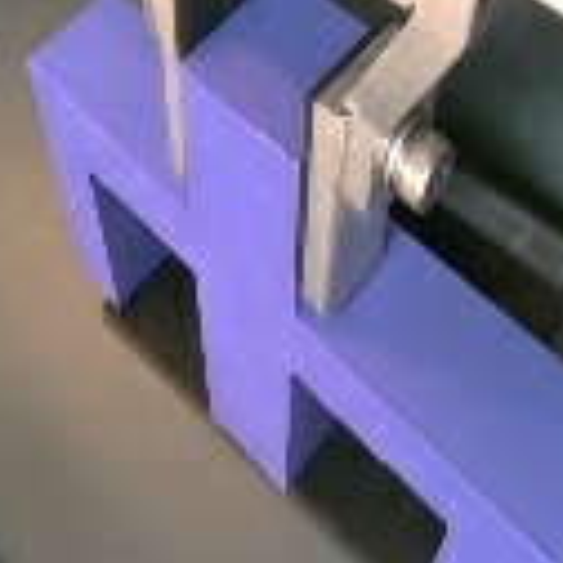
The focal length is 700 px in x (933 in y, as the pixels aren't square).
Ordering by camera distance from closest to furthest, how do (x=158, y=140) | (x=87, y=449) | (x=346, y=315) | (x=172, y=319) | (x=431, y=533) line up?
(x=346, y=315) → (x=158, y=140) → (x=431, y=533) → (x=172, y=319) → (x=87, y=449)

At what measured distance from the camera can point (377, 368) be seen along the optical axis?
0.14 m

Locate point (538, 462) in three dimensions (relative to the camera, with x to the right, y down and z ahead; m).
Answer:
(0.048, 0.026, 0.132)

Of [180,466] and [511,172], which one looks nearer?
[511,172]

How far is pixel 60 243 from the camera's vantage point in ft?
0.94

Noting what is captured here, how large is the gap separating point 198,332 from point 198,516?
2.75 inches

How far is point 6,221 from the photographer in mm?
300

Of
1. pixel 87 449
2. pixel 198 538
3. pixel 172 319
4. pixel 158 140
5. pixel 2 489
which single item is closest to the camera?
pixel 158 140

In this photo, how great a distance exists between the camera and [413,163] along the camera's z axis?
11.1 centimetres

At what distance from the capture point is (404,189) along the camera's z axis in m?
0.11

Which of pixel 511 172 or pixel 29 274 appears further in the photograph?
pixel 29 274

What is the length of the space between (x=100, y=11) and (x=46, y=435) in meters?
0.16

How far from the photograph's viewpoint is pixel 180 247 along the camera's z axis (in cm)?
16.9

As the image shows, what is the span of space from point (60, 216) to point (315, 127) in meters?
0.20

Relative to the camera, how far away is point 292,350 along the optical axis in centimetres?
15.3

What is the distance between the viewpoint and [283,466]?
18.9 centimetres

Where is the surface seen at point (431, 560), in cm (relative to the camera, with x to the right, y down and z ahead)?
(4.1, 5.8, 19.2)

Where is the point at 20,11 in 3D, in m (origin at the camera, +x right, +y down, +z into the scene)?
(-0.107, -0.083, 0.284)

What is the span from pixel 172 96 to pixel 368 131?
2.05 inches

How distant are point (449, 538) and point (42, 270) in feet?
0.68

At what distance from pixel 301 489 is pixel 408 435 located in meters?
0.07

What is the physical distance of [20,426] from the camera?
309 millimetres

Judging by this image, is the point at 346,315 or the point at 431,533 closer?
the point at 346,315
